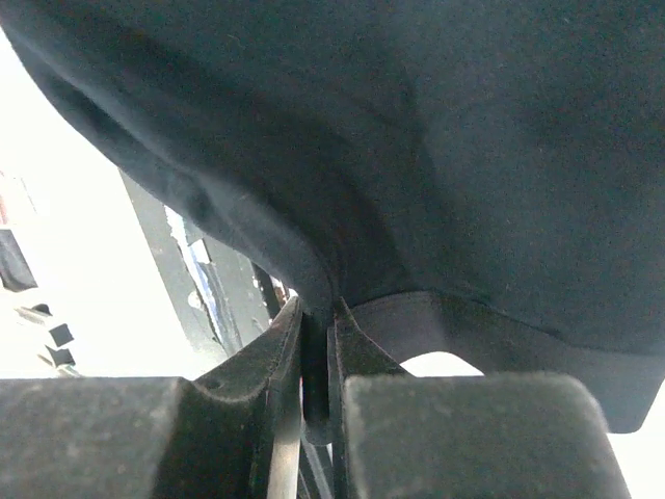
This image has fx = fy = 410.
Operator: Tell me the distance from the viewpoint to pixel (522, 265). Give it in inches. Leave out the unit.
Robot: 5.8
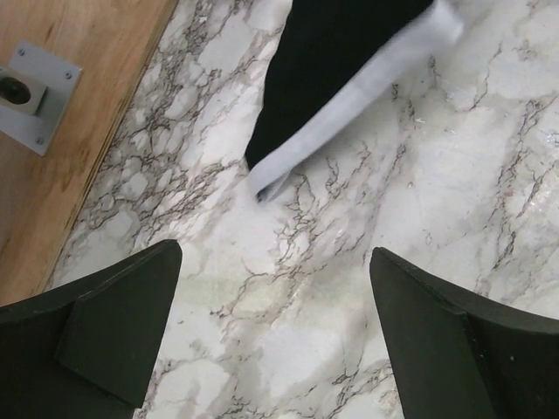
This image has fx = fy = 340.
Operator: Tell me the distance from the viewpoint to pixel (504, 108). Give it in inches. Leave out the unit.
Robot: 9.9
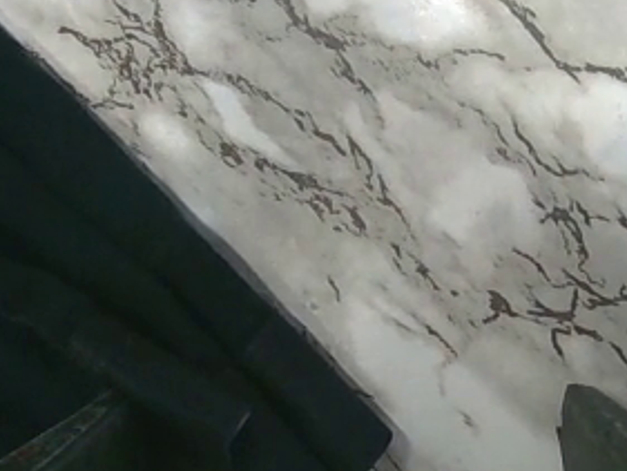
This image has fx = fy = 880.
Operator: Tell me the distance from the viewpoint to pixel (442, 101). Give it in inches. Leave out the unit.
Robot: 5.8
